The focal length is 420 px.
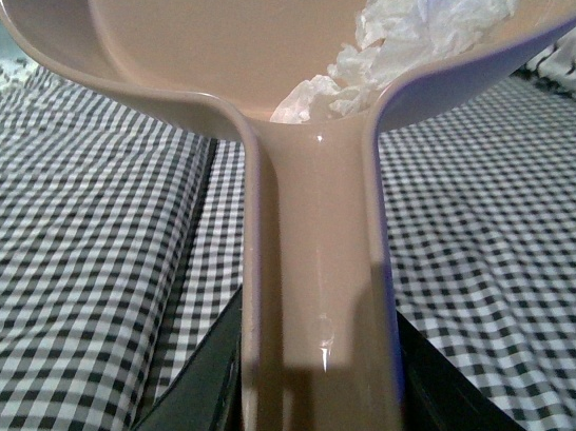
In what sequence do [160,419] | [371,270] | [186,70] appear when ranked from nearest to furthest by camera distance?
[160,419] → [371,270] → [186,70]

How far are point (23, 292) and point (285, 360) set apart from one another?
0.427m

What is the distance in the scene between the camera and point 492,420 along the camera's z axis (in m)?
0.065

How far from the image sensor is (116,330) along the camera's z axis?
15.08 inches

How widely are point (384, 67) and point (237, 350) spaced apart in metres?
0.105

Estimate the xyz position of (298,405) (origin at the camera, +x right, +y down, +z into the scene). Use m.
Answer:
(0.002, 0.035, 0.079)

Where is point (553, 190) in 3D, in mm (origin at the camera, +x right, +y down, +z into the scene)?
(387, -37, 627)

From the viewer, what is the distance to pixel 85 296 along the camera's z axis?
0.408m

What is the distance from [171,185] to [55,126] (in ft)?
1.051

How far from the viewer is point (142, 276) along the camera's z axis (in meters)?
0.446

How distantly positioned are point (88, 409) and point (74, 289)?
0.442 ft

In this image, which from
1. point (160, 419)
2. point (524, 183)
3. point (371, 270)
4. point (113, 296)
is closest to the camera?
point (160, 419)

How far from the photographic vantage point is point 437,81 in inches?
3.55

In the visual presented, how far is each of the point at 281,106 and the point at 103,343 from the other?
0.313 meters

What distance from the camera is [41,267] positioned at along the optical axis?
0.439m

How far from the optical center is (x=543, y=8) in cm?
14.1

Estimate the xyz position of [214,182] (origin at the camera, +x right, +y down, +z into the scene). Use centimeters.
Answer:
(-12.5, -5.6, 71.2)

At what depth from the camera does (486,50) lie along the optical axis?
88mm

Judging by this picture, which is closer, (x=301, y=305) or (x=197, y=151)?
(x=301, y=305)

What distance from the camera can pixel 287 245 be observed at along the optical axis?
9.1cm

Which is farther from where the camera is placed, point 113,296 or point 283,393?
point 113,296

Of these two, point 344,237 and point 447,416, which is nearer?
point 447,416

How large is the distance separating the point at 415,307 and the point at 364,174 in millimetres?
419
